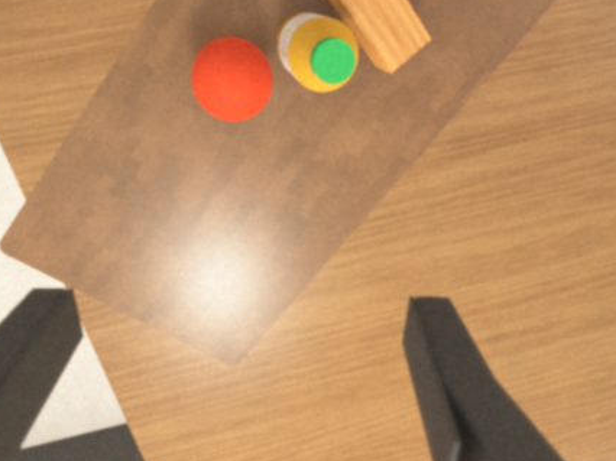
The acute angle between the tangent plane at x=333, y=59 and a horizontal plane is 0 degrees.
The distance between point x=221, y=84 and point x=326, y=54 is 9 cm.
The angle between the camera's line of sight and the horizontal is 62 degrees.
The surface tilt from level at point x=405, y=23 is 0 degrees.
